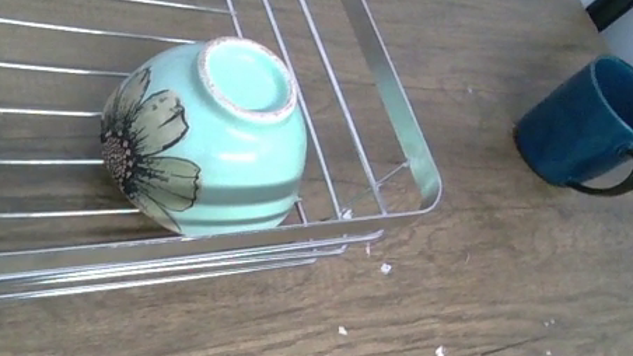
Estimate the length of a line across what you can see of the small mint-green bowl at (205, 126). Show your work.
Real span ≈ 10.6 cm
Edges: (103, 147), (304, 127)
Span in pixels = √((304 − 103)² + (147 − 127)²) = 202 px
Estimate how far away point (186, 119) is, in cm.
26.1
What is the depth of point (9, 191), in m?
0.290
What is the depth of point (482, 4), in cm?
59.4
